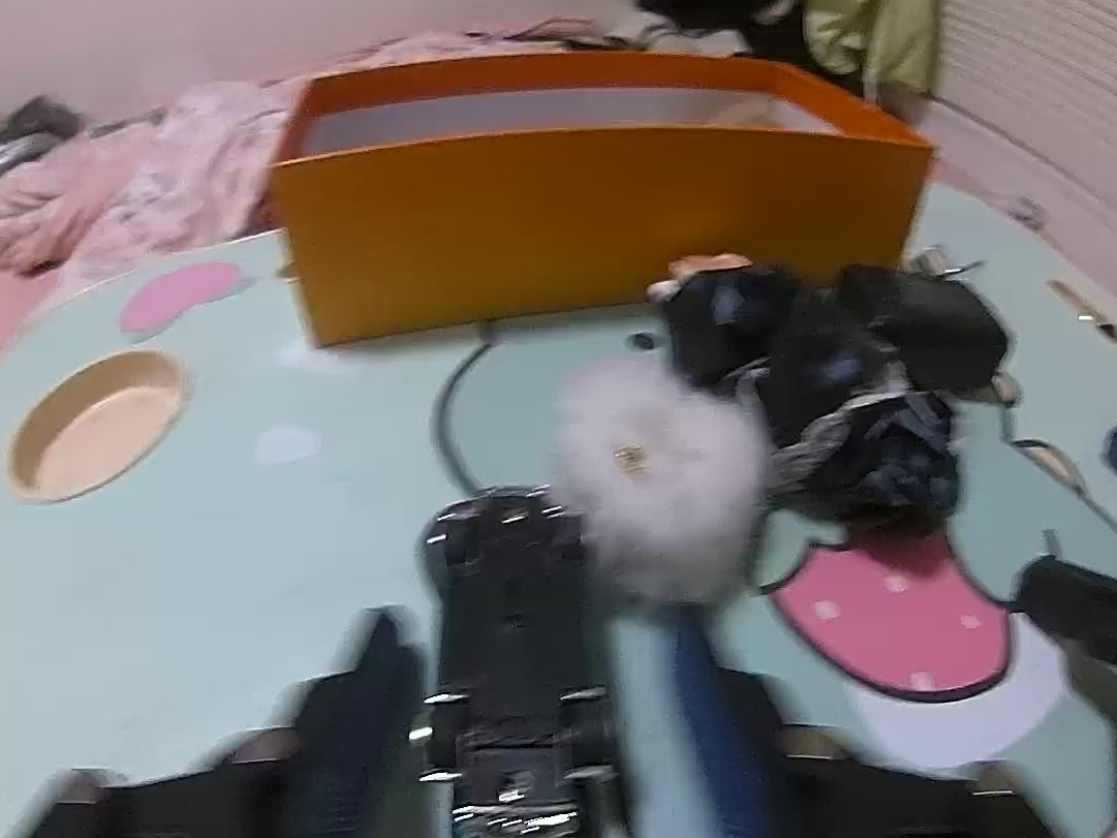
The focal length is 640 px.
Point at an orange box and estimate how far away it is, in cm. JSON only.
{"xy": [446, 192], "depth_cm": 17.2}
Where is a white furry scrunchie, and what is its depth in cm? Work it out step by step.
Pixel: (659, 462)
Endpoints: (558, 452), (759, 510)
Apparent size = sqrt((759 - 558)^2 + (510 - 452)^2) = 209 px
True size ≈ 4.3 cm
Distance from the camera = focal length * true size / apparent size = 640 * 4.3 / 209 = 13.2 cm
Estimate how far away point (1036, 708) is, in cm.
10.6
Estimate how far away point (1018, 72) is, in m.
0.649
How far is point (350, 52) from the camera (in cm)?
109.3
